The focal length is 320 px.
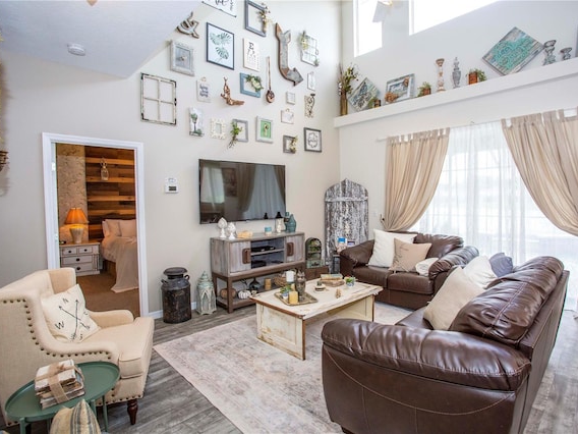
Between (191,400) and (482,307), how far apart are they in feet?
6.46

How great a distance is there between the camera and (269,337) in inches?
121

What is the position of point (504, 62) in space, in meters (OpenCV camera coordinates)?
(2.85, -2.04, 4.13)

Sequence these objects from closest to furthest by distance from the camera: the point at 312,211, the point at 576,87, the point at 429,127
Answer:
the point at 576,87, the point at 429,127, the point at 312,211

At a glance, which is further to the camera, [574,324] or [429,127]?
[429,127]

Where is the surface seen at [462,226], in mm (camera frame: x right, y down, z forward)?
(2519, 140, 4550)

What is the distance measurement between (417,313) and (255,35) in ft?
14.2

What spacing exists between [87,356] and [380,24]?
6169 millimetres

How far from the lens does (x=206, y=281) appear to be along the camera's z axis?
13.4 ft

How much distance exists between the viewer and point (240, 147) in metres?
4.63

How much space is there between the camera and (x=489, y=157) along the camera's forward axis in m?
4.21

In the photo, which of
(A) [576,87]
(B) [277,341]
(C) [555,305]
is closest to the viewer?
(C) [555,305]

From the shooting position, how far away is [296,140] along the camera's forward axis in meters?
5.32

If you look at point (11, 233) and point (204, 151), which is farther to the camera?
point (204, 151)

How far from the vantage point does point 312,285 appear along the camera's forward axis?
3.51 meters

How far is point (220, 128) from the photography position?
14.5ft

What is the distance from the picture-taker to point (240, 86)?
457cm

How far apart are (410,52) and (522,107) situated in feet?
6.47

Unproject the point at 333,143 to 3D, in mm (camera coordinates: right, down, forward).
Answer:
(839, -1387, 6011)

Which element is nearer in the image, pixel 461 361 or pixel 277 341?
pixel 461 361

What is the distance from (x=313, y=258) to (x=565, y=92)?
13.3 ft

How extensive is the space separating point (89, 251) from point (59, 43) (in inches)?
163

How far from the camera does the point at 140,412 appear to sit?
2164 mm
